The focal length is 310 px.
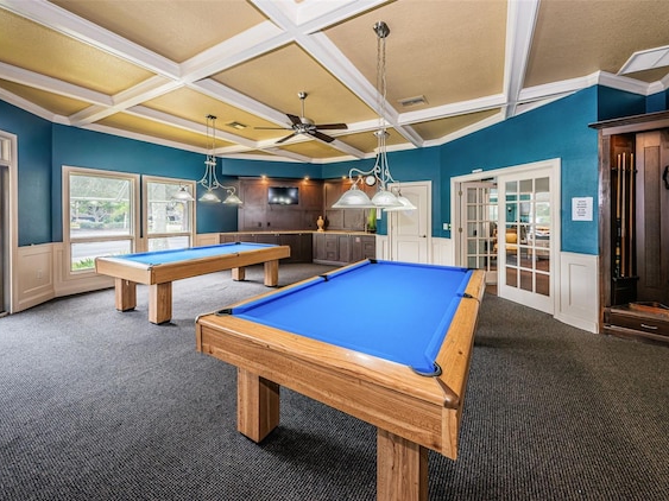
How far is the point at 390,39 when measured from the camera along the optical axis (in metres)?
2.73

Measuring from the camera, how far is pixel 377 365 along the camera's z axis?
111cm

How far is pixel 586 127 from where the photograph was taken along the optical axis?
11.1ft

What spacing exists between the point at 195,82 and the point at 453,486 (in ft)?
13.3

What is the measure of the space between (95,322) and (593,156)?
232 inches

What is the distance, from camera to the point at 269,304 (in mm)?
1895

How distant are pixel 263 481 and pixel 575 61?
429cm

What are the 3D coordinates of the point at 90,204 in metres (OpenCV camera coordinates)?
(-4.18, -0.78, 5.35)

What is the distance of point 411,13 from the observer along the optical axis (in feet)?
7.87

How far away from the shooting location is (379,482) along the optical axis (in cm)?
124

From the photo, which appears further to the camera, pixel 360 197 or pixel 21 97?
pixel 21 97

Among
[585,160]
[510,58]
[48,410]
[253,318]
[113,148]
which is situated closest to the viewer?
[253,318]

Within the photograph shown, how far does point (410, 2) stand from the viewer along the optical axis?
229cm

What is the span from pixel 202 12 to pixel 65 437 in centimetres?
300

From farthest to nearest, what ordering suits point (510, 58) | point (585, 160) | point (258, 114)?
1. point (258, 114)
2. point (585, 160)
3. point (510, 58)

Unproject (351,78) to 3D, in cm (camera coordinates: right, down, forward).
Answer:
(18, -183, 331)

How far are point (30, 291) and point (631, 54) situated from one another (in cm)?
746

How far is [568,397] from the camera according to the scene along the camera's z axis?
213 cm

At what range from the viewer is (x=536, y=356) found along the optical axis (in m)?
2.76

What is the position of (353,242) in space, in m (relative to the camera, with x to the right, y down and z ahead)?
(0.49, -0.19, 7.85)

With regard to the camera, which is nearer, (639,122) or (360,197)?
(360,197)

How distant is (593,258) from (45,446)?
4.79 m

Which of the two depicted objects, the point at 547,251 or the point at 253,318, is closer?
the point at 253,318
